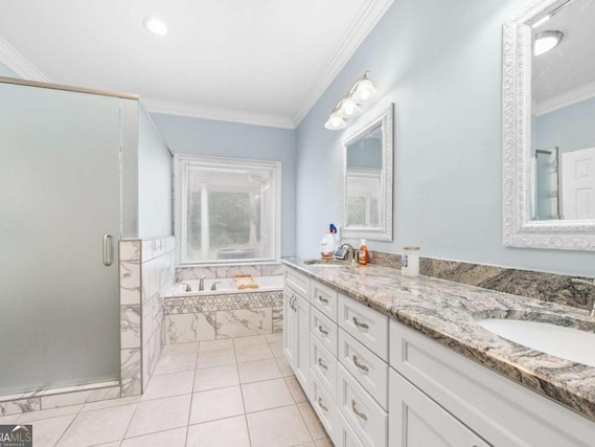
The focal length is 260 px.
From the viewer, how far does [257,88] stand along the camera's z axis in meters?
2.73

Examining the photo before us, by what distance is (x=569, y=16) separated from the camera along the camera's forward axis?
81cm

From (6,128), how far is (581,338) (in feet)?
9.14

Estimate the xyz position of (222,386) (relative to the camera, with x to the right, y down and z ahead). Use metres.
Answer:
(-0.52, 1.12, 1.79)

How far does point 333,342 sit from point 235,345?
1.55 meters

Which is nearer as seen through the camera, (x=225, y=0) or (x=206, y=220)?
(x=225, y=0)

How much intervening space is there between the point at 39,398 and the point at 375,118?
2.71m

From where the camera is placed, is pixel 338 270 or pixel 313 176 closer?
pixel 338 270

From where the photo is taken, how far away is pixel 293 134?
140 inches

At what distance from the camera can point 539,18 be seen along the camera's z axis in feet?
2.85

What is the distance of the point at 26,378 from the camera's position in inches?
63.4

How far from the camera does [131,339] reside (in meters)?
1.70

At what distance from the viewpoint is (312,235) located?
9.56 feet

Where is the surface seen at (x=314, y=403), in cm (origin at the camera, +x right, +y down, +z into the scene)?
(9, 96, 139)

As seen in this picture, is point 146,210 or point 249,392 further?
point 146,210

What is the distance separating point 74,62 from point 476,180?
10.6 feet

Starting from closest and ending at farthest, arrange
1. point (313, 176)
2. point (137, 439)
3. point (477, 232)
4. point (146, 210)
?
point (477, 232), point (137, 439), point (146, 210), point (313, 176)

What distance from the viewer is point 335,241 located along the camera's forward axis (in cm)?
223

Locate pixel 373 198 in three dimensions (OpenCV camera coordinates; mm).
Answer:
(531, -175, 1790)

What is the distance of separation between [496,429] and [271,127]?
350 centimetres

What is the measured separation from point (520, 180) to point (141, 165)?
2.19 metres

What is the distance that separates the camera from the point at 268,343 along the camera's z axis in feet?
8.02

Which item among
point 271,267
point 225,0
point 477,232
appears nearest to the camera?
point 477,232
